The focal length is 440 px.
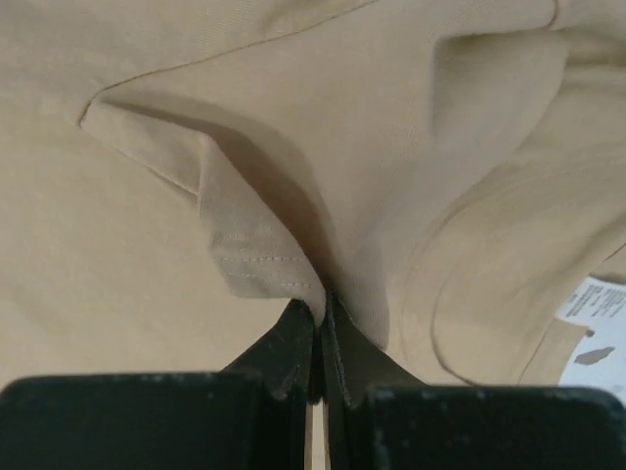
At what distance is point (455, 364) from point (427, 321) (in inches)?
1.69

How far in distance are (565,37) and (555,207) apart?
0.250 feet

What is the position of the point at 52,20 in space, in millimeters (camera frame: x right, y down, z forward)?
(-98, -81, 166)

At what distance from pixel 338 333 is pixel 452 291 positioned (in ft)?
0.490

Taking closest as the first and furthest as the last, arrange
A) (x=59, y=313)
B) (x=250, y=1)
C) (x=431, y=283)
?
(x=250, y=1), (x=431, y=283), (x=59, y=313)

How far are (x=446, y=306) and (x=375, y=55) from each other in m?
0.140

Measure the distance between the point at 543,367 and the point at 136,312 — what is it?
0.248 metres

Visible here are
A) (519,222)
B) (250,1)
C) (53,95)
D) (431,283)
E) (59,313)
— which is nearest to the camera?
(250,1)

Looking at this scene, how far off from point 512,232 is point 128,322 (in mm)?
218

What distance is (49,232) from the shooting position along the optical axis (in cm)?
22.3

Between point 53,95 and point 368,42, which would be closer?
point 368,42

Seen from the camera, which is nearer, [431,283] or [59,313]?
[431,283]

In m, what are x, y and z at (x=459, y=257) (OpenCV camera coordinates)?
(0.074, 0.011, 0.219)

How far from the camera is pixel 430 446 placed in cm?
3.0

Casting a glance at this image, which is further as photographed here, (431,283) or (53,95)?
(431,283)

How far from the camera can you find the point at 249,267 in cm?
15.1

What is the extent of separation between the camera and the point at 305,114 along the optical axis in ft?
0.590

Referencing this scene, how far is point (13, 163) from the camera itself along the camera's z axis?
20.2cm

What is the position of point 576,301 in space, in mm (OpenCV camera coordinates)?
(143, 36, 231)

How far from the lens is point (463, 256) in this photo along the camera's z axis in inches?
8.60

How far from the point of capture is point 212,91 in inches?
7.06

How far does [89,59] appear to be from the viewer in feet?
0.575

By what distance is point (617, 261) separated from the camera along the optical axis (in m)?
0.215
